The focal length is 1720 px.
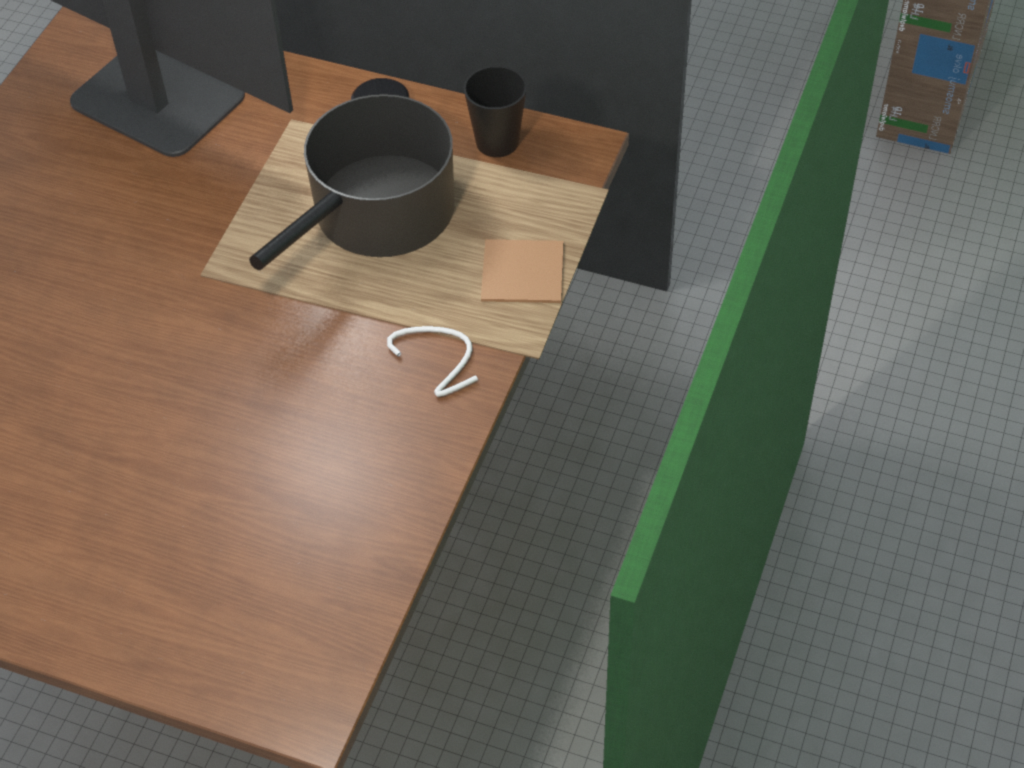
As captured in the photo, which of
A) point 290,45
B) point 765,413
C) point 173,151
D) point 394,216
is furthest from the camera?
point 290,45

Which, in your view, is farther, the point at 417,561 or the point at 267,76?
the point at 267,76

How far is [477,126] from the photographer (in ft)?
7.877

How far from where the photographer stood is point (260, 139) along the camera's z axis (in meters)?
2.479

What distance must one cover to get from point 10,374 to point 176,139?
1.478ft

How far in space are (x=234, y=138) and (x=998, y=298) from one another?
1.427m

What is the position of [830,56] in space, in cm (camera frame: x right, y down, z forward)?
(32.0, -32.9, 172.4)

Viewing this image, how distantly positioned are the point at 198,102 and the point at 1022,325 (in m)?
1.498

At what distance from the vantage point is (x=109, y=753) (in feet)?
8.471

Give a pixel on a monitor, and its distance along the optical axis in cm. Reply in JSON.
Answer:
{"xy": [175, 90], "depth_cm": 253.1}

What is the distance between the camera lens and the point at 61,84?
2560 mm

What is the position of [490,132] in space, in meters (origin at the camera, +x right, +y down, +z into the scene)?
(-0.030, -0.352, 2.398)

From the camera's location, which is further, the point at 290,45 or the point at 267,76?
the point at 290,45

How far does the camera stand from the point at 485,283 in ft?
7.511

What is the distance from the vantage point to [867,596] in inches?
106.96

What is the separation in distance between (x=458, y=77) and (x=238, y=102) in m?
0.489

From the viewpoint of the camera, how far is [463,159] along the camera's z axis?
244.0 centimetres

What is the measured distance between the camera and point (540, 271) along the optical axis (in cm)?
230.0
